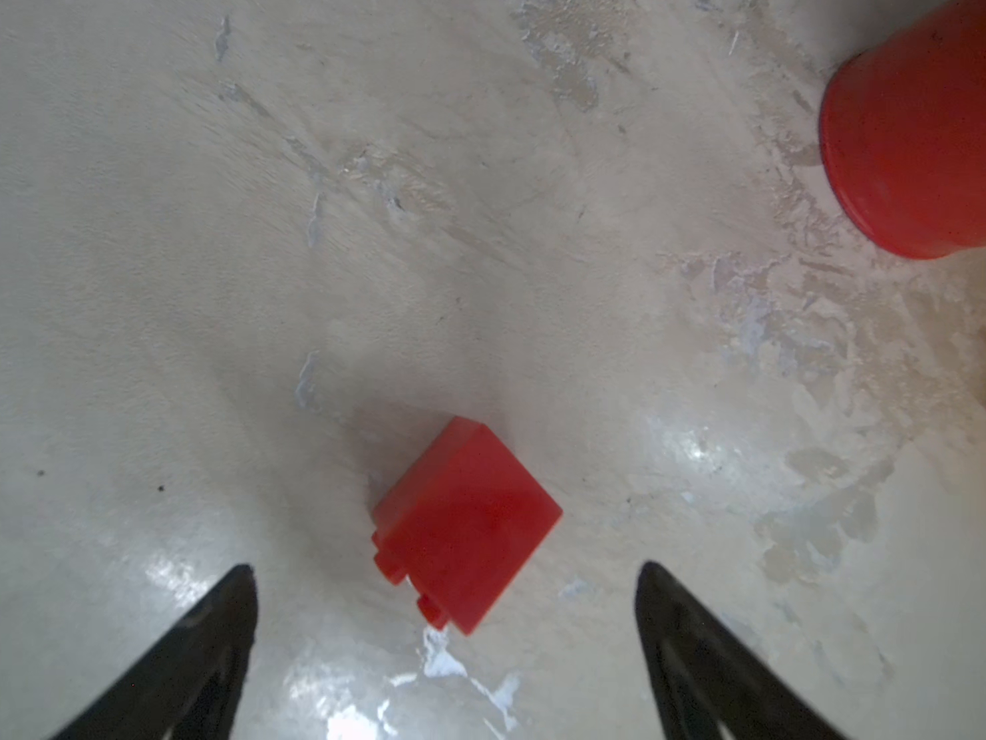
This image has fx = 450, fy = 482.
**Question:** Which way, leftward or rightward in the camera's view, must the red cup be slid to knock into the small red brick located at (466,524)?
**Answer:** leftward

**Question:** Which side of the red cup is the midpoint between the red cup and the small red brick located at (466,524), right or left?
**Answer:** left

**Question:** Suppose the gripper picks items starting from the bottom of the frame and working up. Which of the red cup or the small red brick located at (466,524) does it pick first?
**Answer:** the small red brick

